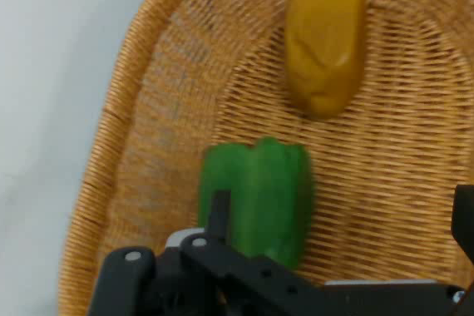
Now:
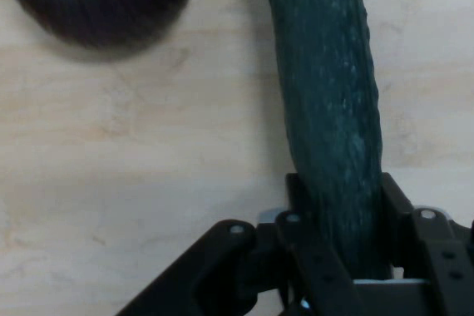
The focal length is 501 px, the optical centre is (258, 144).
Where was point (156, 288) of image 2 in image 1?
on the gripper
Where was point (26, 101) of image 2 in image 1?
out of view
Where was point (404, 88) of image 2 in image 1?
out of view
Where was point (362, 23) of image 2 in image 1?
out of view
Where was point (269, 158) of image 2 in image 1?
out of view
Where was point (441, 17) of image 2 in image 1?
out of view
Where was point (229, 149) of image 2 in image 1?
out of view
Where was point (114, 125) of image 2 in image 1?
out of view
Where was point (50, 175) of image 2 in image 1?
out of view
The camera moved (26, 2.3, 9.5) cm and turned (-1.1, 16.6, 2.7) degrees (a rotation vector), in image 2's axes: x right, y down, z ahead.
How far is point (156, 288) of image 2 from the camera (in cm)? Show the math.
Same point in image 1: it moves with the camera, so can't triangulate
Depth ~ 11.6 cm
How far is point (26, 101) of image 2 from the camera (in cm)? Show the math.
Same point in image 1: out of view, so can't triangulate
Depth ~ 24.0 cm
